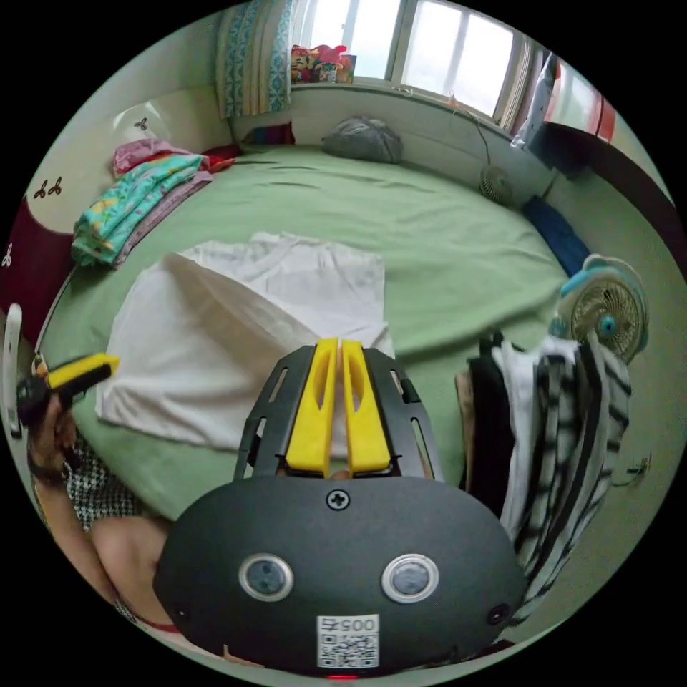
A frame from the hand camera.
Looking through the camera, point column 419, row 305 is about 28.8 cm away.
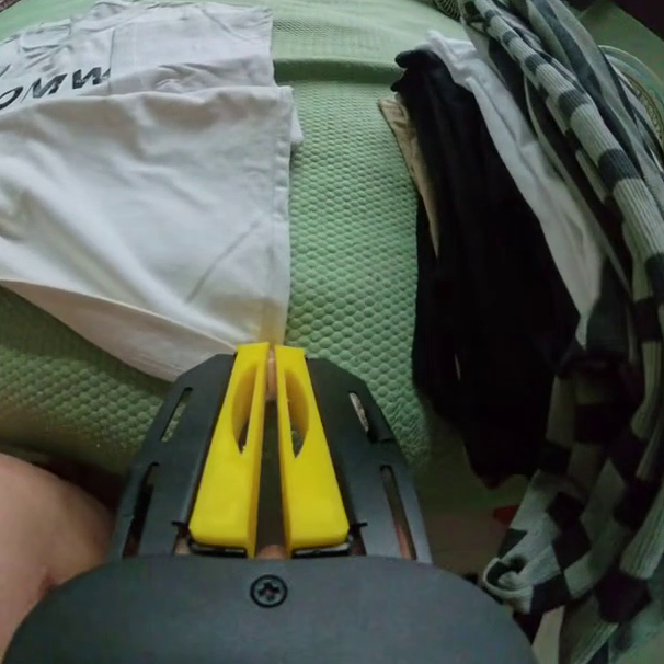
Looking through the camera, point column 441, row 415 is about 17.6 cm away.
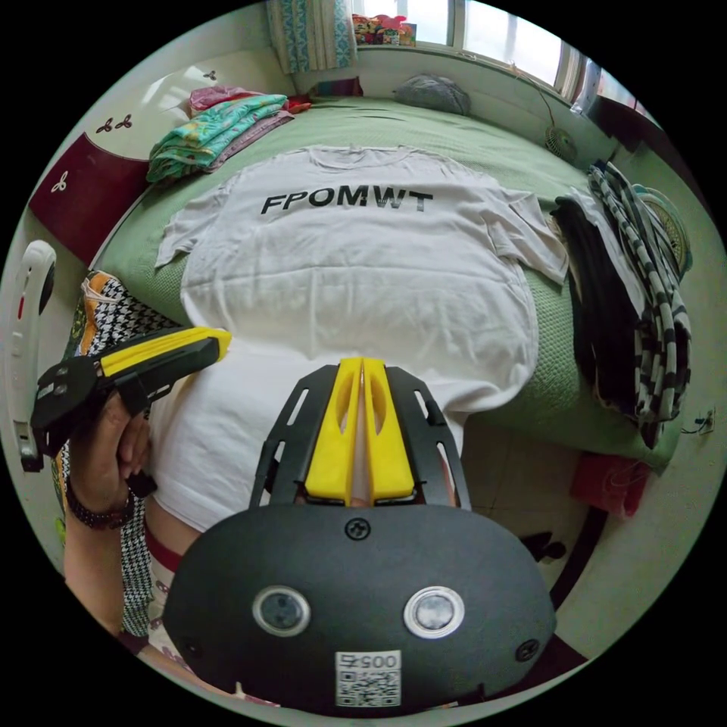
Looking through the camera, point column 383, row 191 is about 24.0 cm away.
